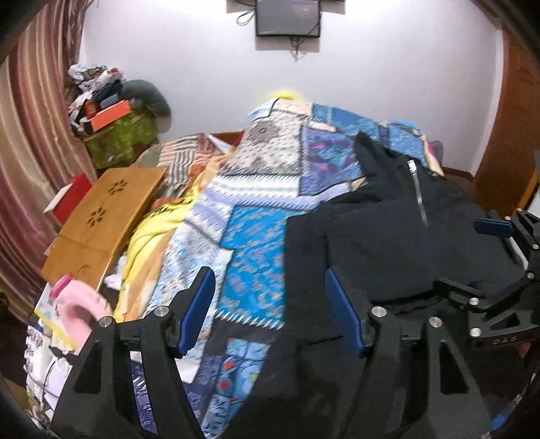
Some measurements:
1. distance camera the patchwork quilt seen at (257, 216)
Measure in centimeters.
approx. 42.7cm
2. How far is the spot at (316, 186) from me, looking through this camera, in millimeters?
approx. 474mm
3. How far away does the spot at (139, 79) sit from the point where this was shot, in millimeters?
approx. 1059mm
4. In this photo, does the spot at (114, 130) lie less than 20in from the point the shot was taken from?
no
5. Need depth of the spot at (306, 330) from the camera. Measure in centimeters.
approx. 22.7cm
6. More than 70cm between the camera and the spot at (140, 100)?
yes
